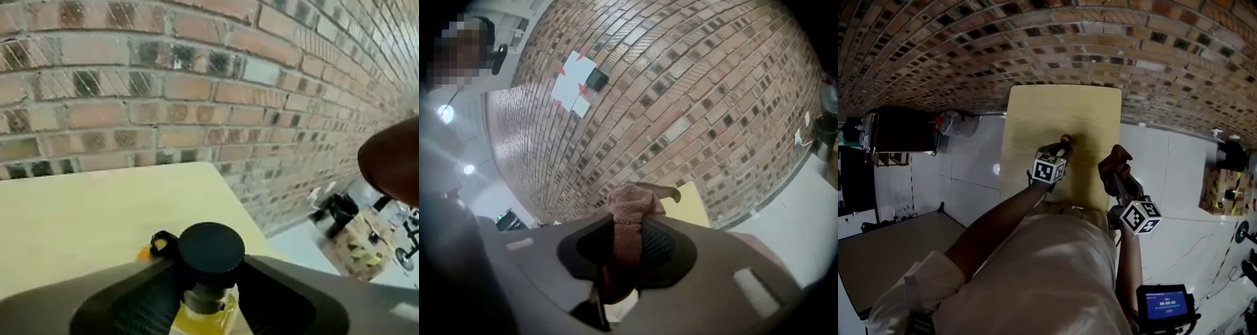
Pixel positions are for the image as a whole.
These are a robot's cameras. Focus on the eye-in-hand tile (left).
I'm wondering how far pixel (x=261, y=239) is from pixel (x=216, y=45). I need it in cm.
roughly 40.3cm
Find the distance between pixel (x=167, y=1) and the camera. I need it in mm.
Approximately 251mm.
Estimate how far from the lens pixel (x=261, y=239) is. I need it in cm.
About 34.2cm from the camera.
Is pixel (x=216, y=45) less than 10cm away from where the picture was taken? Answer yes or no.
No.
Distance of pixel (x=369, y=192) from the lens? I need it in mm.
Around 1336mm.
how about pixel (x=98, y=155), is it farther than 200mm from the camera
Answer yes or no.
Yes.
